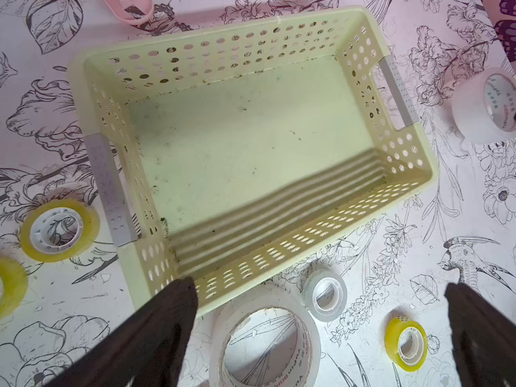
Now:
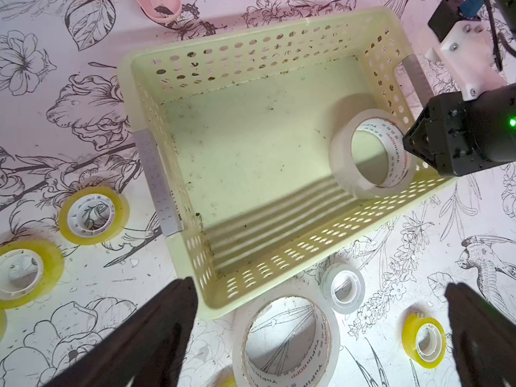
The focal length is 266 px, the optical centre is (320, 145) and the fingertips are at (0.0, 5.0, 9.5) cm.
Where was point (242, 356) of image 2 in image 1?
[219, 372]
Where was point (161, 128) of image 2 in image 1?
[122, 130]
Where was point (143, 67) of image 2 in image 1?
[99, 66]
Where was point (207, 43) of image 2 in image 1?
[171, 41]
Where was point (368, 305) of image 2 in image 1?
[351, 311]
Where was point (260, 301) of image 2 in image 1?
[238, 313]
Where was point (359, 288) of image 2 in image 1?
[341, 295]
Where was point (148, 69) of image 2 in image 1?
[106, 68]
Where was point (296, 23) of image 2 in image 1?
[267, 21]
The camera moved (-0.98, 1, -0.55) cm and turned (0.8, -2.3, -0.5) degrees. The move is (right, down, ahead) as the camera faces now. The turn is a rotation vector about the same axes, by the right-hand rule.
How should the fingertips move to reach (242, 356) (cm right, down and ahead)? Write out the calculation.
Same point in image 1: (219, 372)
Lens distortion: small
Without the rotation = (219, 372) rotated by (-0.8, 2.3, 0.5) degrees = (228, 374)
Parallax in y = 374 - 356 = 18 px
Pixels from centre = 374 - 145 = 229 px
Depth = (focal length * move down - pixels from centre * move ahead) / parallax = (266 * 1 - 229 * (-0.55)) / 18 = (266 - (-125.95)) / 18 = 391.95 / 18 = 21.8 cm
Right of the camera: about -6.4 cm
Down from the camera: about 16.3 cm
Offset = (right, down, depth) - fingertips = (-6.4, 16.3, 21.8) - (0.0, 5.0, 9.5) = (-6.4, 11.3, 12.3) cm
Between the fingers? no
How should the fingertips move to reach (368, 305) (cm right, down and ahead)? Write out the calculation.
Same point in image 1: (351, 311)
Lens distortion: small
Without the rotation = (351, 311) rotated by (-0.8, 2.3, 0.5) degrees = (361, 317)
Parallax in y = 317 - 305 = 12 px
Pixels from centre = 317 - 145 = 172 px
Depth = (focal length * move down - pixels from centre * move ahead) / parallax = (266 * 1 - 172 * (-0.55)) / 12 = (266 - (-94.6)) / 12 = 360.6 / 12 = 30.1 cm
Right of the camera: about 5.5 cm
Down from the camera: about 17.0 cm
Offset = (right, down, depth) - fingertips = (5.5, 17.0, 30.1) - (0.0, 5.0, 9.5) = (5.5, 12.0, 20.6) cm
Between the fingers? no
